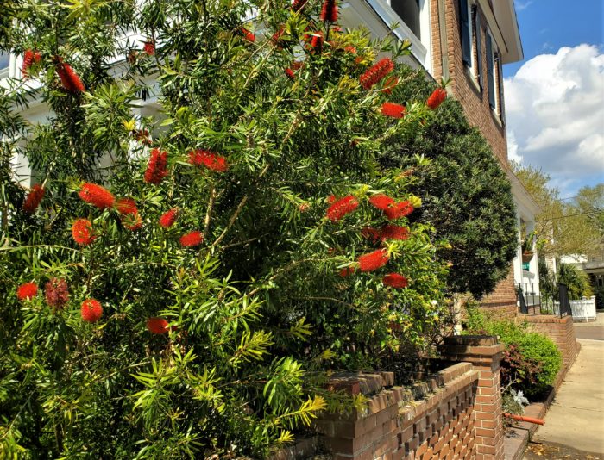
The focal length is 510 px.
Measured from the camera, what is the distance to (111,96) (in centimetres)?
180

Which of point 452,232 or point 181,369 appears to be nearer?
point 181,369

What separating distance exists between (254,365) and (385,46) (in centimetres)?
157

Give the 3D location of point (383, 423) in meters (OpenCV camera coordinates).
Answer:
(0.48, 1.13, 2.96)

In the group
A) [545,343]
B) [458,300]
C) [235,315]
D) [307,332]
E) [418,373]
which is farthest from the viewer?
[545,343]

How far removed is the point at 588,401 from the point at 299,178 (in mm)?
9412

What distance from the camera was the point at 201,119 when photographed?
190cm

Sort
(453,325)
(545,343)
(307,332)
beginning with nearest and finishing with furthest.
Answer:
(307,332) < (453,325) < (545,343)

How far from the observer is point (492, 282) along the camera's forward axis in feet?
19.4

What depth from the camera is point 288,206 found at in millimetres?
1793

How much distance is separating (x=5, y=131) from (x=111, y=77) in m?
0.58

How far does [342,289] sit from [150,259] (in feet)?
3.11

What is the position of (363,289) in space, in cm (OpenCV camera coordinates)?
(26, 25, 212)

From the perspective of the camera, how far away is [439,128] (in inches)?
217

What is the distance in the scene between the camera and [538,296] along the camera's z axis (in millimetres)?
17328

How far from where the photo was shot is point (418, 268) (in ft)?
11.0

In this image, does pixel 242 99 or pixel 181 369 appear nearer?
pixel 181 369

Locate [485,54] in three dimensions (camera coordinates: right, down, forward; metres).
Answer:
(5.12, -4.91, 14.19)

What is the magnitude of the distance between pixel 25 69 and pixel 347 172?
152 centimetres

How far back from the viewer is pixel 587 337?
20891 millimetres

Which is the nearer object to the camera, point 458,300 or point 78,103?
point 78,103

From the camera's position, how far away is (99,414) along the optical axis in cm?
192

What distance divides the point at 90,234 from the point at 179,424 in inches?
33.0
